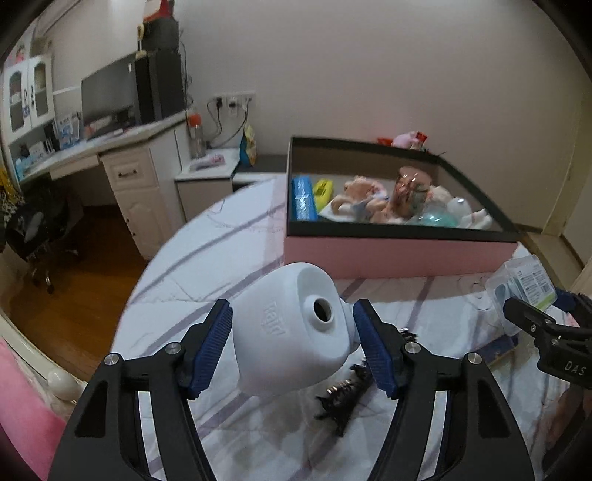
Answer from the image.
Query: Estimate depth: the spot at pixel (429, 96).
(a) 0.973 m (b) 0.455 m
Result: a
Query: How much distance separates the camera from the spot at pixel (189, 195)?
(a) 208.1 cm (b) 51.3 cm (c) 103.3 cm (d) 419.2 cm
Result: c
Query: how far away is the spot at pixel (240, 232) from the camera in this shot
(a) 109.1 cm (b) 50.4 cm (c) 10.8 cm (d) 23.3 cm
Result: d
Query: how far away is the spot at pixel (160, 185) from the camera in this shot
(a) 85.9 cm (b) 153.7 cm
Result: a
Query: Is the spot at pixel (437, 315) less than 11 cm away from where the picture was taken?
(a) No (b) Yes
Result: a
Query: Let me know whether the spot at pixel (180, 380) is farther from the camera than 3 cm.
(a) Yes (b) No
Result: a
